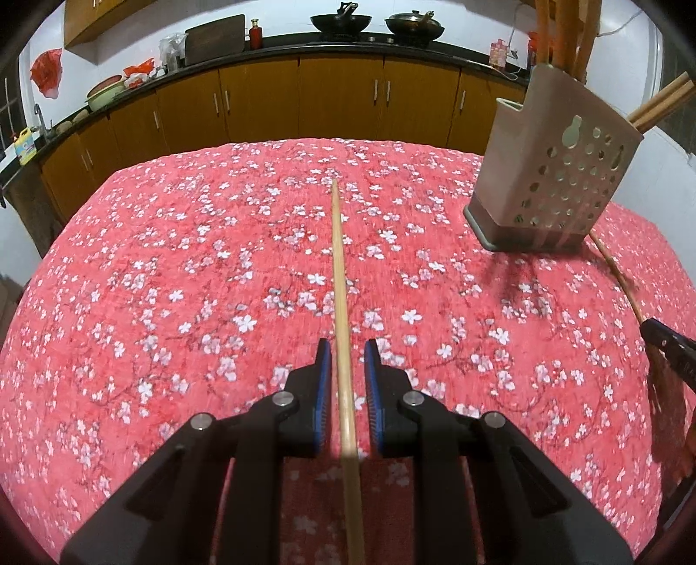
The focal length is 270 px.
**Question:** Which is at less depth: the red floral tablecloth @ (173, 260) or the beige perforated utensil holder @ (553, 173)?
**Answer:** The beige perforated utensil holder.

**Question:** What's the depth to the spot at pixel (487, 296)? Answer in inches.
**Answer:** 6.1 inches.

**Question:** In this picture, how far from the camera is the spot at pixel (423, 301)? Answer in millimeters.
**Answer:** 153 millimeters.

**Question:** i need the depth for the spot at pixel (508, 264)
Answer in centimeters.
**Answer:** 17.5 centimeters.

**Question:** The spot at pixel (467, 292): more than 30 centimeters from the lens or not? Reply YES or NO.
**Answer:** NO.

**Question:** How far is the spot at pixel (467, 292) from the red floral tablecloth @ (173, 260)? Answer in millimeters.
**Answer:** 206 millimeters.

